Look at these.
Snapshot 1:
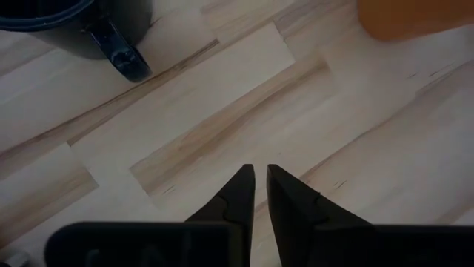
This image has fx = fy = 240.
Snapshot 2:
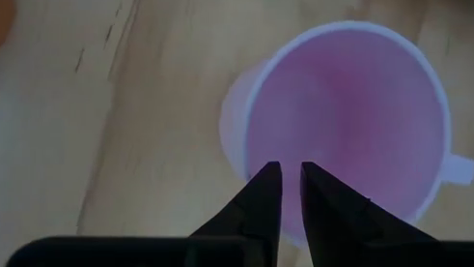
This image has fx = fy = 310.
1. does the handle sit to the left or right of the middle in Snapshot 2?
Right
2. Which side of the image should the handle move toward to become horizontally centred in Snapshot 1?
Right
